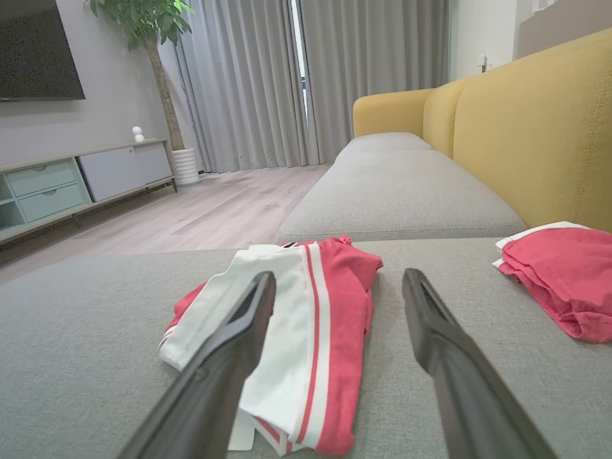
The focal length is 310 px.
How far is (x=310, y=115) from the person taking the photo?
3.695 meters

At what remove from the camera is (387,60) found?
3.323m

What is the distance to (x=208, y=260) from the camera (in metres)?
0.493

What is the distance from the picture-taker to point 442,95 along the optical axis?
1754 millimetres

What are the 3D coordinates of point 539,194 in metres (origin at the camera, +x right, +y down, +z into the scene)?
(0.482, -0.075, 0.611)

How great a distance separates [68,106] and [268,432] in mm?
3137

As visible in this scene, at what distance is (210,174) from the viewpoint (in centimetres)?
395.3

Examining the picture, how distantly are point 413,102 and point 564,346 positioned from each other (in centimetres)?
267.6

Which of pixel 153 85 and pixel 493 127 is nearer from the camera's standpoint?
pixel 493 127

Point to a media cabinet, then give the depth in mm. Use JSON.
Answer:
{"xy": [41, 185], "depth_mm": 1986}

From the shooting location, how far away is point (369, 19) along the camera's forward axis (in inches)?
127.69

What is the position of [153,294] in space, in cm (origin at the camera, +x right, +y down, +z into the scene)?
(-18.9, 8.2, 40.4)

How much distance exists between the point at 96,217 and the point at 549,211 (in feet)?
9.513

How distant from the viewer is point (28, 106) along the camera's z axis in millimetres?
2276

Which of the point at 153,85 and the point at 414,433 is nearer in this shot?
the point at 414,433

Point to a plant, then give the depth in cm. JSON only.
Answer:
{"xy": [149, 39], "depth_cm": 314.9}

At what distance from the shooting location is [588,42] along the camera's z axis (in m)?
0.524

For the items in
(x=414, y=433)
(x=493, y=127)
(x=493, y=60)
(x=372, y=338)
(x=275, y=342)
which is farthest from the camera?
(x=493, y=60)

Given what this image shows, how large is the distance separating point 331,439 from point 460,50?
3.233 m
